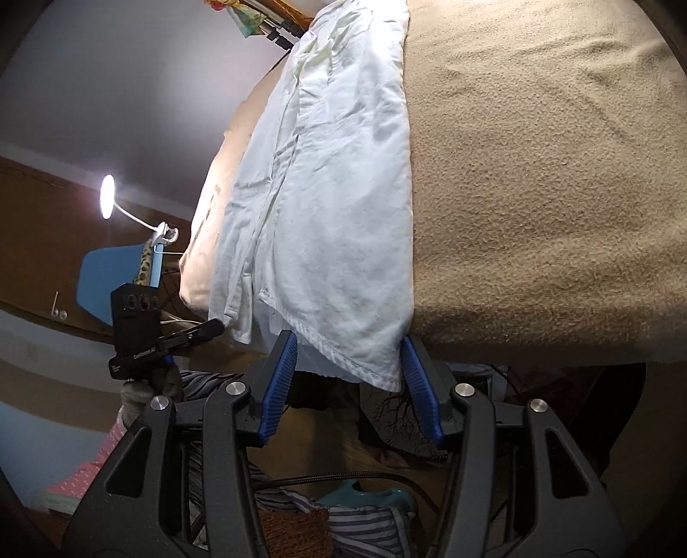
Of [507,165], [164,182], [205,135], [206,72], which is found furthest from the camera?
[164,182]

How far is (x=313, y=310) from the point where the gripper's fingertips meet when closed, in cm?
2.8

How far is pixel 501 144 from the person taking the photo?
0.10 meters

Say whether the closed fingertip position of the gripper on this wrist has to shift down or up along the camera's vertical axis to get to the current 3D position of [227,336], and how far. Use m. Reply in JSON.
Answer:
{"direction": "down", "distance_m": 0.033}

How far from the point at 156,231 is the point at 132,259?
29.6 cm

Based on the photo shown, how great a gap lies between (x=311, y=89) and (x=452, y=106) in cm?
18.3

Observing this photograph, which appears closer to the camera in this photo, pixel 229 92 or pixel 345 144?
pixel 345 144

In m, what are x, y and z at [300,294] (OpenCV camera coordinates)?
(-0.026, 0.014, 0.152)

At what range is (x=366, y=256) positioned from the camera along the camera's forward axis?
13.0cm

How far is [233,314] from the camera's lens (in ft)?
0.74

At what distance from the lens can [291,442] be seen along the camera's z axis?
0.66 m

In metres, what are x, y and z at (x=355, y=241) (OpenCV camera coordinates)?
(0.005, -0.015, 0.137)

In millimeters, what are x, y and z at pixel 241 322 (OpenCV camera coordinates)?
(-93, 47, 223)

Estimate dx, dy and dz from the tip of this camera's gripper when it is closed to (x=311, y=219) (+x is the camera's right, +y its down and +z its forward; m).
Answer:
(-0.022, -0.069, 0.034)

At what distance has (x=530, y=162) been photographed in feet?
0.29

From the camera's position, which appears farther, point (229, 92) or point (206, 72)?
point (229, 92)

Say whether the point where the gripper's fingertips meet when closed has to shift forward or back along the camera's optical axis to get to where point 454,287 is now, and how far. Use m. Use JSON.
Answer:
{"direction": "back", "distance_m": 0.022}

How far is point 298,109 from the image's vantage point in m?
0.25

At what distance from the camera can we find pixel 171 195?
57.59 inches

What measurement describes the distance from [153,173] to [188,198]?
369 millimetres

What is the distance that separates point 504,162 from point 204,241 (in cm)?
44.8

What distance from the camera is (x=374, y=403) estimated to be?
0.51 meters

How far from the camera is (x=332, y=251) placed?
145 millimetres

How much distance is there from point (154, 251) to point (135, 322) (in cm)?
66.6

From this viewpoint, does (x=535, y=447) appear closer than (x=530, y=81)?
Yes

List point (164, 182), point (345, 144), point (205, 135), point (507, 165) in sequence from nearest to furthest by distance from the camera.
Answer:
point (507, 165) → point (345, 144) → point (205, 135) → point (164, 182)

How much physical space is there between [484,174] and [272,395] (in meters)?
0.13
